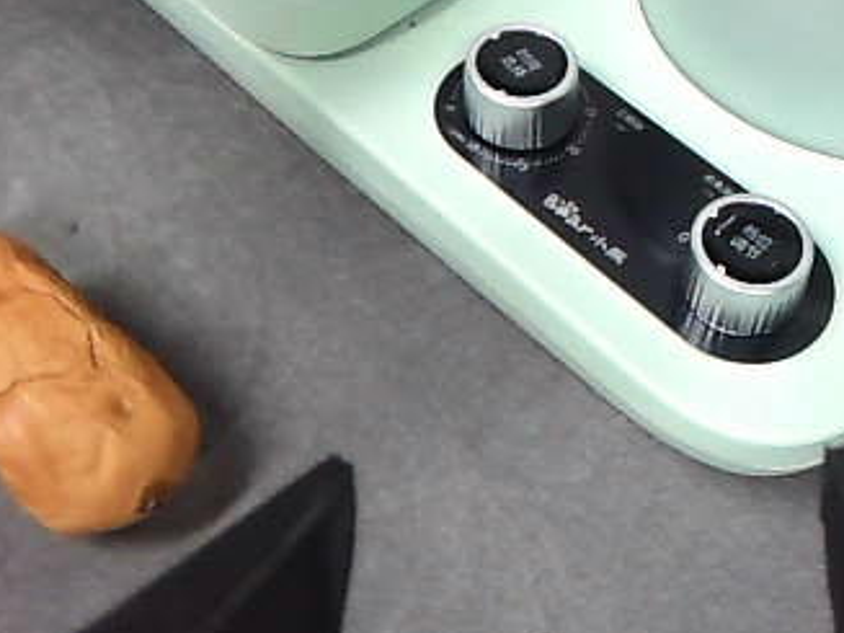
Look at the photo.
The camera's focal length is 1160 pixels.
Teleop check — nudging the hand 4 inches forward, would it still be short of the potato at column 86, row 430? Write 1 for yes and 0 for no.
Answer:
1
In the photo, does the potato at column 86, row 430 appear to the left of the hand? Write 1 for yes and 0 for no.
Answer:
1
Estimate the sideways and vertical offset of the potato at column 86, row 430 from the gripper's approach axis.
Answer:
left: 5.0 inches and down: 3.3 inches
